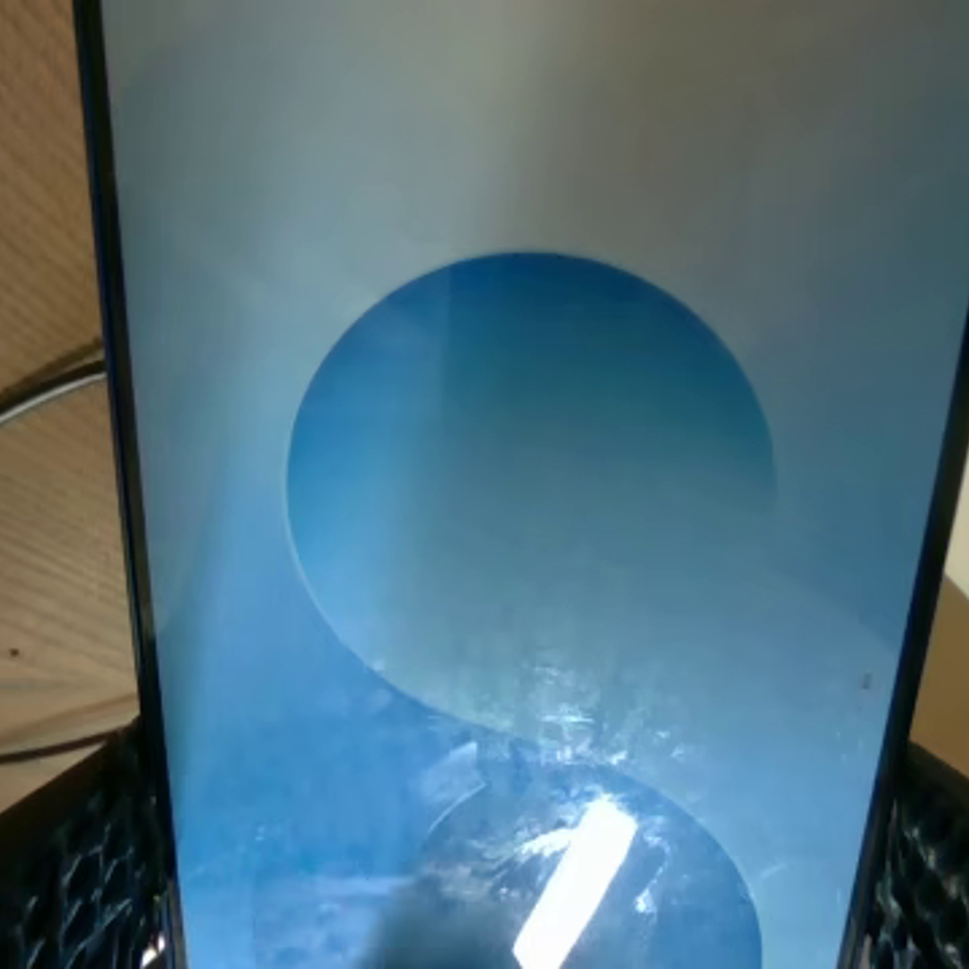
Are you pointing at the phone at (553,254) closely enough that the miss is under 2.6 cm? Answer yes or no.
no
